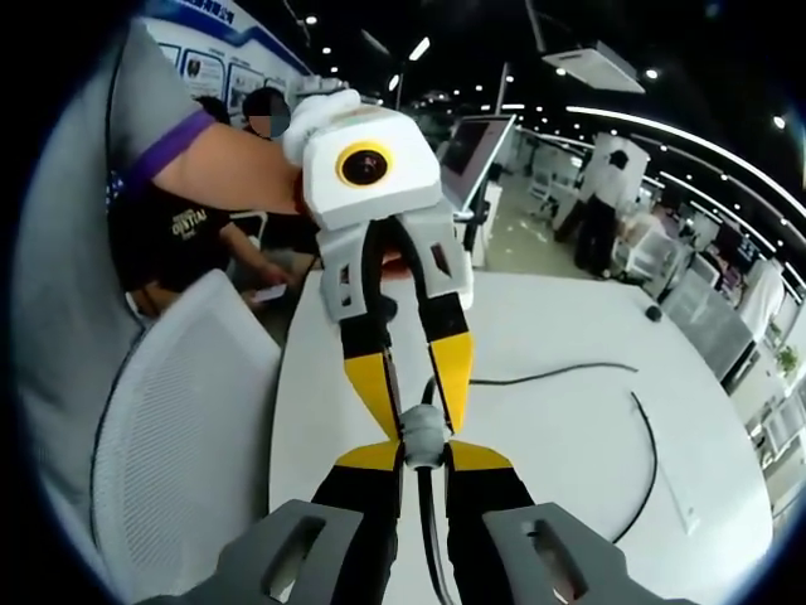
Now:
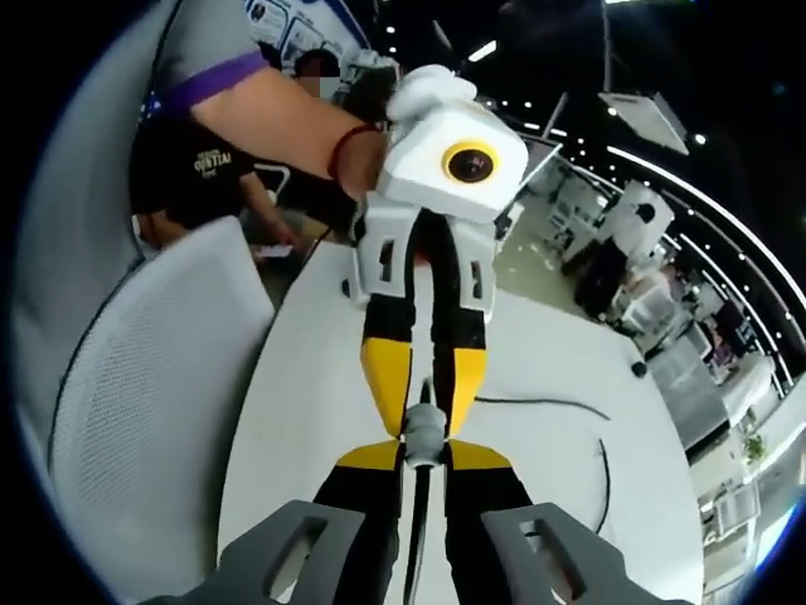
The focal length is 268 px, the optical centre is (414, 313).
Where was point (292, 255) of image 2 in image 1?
[287, 292]
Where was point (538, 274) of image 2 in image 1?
[534, 248]
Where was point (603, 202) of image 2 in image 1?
[578, 162]
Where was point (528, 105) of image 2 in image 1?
[479, 88]
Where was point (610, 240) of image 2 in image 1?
[593, 197]
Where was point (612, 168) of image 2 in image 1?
[577, 126]
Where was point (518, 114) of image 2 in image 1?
[472, 99]
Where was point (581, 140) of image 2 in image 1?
[539, 108]
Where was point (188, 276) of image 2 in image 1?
[188, 336]
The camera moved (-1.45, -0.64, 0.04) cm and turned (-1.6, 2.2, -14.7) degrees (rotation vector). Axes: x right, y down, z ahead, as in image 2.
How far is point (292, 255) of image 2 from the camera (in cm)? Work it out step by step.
In image 1: (287, 292)
Lens distortion: too large to triangulate
Depth ≈ 74.3 cm
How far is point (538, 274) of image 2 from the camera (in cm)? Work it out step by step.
In image 1: (534, 248)
Lens distortion: too large to triangulate
Depth ≈ 303.0 cm
